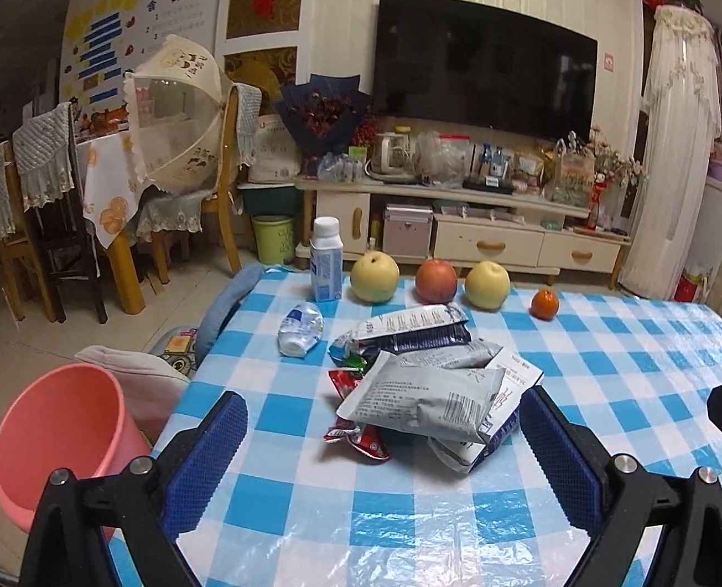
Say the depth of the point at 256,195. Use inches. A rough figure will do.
62 in.
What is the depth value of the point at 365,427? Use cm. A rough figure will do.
30 cm.
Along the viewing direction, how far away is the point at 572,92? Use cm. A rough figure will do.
133 cm.
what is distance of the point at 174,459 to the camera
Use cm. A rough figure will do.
7 cm.
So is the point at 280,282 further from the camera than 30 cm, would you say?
Yes.
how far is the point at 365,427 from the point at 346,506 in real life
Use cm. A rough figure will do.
8 cm.
